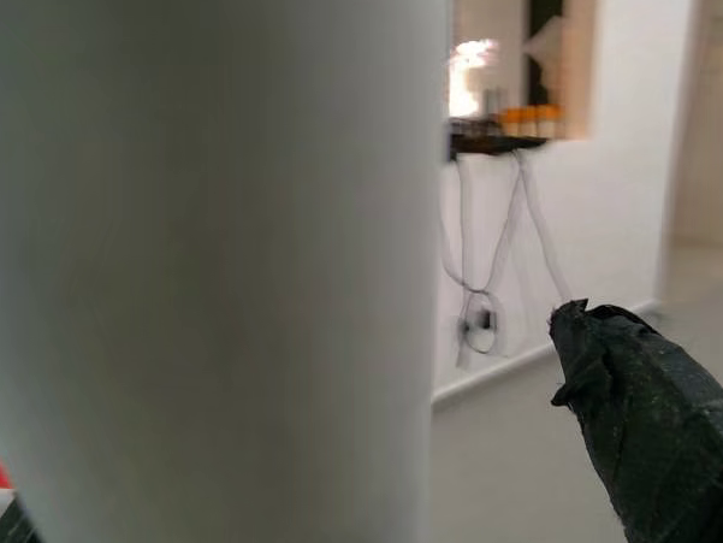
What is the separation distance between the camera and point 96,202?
0.198ft

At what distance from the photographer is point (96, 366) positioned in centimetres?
7.2

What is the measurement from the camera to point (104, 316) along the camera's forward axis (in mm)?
67

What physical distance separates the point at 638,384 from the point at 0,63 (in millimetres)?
97

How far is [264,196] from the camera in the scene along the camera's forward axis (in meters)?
0.067

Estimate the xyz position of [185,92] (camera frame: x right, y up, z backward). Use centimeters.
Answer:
(-2.1, 2.1, -5.8)

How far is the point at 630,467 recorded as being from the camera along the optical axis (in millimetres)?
75

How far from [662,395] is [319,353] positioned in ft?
0.169

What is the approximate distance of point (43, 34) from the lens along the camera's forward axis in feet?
0.179

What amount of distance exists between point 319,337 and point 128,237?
0.099 feet

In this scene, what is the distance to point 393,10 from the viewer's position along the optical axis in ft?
0.233

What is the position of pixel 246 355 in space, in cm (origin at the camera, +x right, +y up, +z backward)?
(-1.7, -1.3, -7.2)

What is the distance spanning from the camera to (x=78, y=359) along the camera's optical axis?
0.069 m

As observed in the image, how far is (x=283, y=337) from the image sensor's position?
7.2 centimetres

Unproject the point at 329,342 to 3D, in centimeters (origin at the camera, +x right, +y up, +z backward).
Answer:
(-0.5, -1.1, -7.6)

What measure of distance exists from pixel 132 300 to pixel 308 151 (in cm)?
3.2

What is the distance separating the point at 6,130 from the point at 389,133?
0.050 meters
